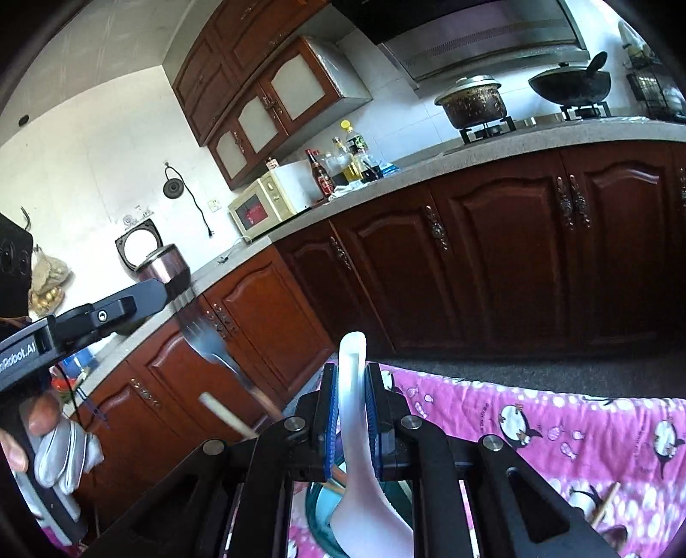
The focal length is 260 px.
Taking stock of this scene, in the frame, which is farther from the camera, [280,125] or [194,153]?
[194,153]

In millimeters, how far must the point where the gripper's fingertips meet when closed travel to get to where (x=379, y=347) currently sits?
1146

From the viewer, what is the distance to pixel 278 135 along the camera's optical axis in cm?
112.9

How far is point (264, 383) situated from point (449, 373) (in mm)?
826

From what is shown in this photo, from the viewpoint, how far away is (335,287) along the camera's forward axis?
1165 mm

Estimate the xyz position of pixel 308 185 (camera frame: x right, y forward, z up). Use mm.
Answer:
(-209, 1374, 673)

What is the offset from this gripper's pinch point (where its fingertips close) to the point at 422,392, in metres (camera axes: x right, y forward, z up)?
(0.097, 0.186, -0.075)

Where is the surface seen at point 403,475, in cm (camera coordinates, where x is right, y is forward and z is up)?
(1.7, 6.6, -5.1)

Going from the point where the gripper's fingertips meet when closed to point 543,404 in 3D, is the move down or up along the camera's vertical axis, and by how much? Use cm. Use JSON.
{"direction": "down", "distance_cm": 6.6}

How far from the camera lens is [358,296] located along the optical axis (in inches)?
44.00

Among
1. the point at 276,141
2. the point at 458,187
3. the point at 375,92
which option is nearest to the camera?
the point at 458,187

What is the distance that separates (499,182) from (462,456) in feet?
2.311

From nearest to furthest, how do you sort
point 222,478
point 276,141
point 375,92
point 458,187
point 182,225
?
point 222,478 < point 458,187 < point 375,92 < point 276,141 < point 182,225

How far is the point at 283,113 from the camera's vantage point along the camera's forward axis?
1028 mm

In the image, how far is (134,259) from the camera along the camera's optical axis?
1.034m

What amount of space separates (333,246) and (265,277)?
0.374m

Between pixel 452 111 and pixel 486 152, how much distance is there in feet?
0.929

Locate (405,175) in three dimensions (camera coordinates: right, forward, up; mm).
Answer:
(170, 674, 368)

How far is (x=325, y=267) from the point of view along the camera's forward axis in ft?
3.676

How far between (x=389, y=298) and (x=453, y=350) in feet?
1.115

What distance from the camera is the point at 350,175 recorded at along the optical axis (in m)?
1.072

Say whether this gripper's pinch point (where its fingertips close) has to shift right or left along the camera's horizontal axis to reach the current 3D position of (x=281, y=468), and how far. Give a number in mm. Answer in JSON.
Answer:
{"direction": "left", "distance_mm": 19}

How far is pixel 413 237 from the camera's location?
0.805 metres

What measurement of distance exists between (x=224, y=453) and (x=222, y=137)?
1848 mm

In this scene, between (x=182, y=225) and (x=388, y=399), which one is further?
(x=182, y=225)

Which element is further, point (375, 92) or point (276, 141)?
point (276, 141)

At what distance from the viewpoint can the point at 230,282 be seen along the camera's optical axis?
105.5 centimetres
